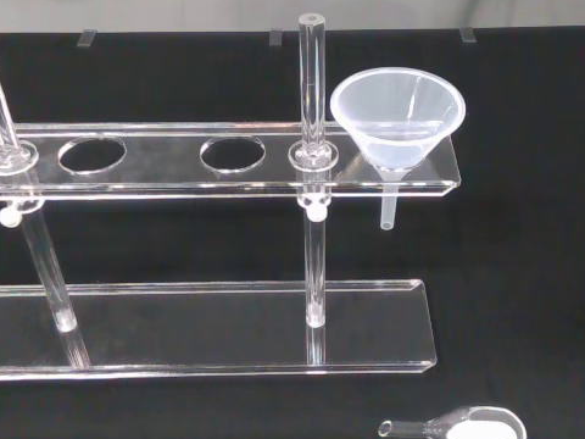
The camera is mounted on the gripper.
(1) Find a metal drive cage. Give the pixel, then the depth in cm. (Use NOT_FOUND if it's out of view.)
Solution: NOT_FOUND
(2) Can you see a funnel? (yes/no)
Solution: yes
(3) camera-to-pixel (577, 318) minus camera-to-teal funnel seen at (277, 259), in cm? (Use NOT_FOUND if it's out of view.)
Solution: NOT_FOUND
